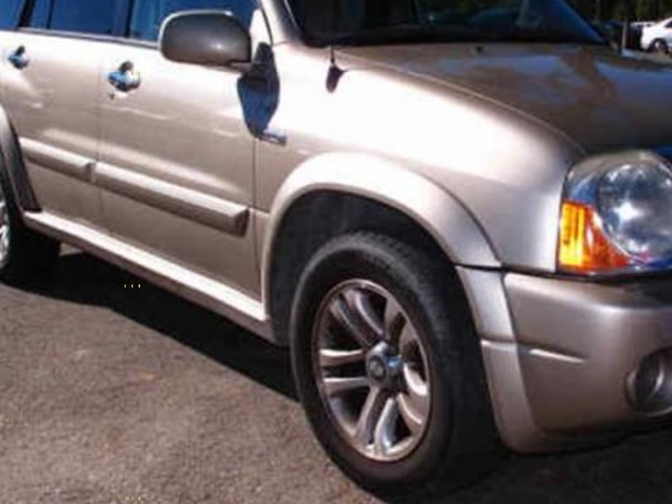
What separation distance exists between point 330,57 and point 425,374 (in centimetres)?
109

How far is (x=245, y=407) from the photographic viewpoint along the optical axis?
161 inches

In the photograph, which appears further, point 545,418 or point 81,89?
point 81,89

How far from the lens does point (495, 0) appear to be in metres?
4.23

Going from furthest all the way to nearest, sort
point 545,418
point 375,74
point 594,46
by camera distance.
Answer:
point 594,46, point 375,74, point 545,418

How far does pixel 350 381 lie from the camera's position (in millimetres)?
3363

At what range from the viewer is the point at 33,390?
4.32 metres

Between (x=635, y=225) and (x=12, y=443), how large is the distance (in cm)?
232

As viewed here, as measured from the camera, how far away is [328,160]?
325 cm

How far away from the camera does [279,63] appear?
3.54 meters

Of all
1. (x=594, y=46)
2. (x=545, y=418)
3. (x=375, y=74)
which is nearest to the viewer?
(x=545, y=418)

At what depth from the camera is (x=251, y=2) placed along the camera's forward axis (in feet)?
12.4

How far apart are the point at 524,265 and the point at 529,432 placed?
455 millimetres

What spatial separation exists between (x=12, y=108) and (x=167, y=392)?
1898 millimetres

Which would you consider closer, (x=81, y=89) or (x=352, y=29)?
(x=352, y=29)

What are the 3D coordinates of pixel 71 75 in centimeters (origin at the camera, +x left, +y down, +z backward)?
(115, -77, -469)

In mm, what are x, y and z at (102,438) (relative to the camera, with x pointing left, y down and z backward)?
(823, 657, -3835)

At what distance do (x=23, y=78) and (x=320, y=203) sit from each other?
2.34m

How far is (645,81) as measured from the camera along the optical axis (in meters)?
3.38

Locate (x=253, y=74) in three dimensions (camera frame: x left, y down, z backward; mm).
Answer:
(277, -601, -3588)

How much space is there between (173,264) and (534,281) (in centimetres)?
185

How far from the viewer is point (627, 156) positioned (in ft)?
9.01

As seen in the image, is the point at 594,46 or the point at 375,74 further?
the point at 594,46
